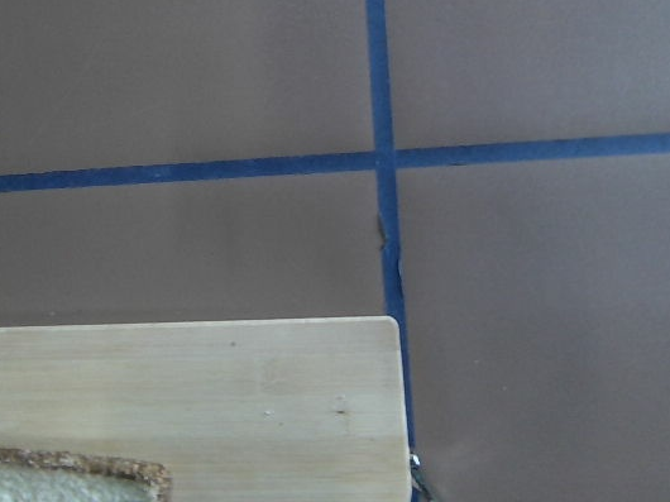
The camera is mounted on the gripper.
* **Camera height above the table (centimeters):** 31.0
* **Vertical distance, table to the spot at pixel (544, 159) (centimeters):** 0.0
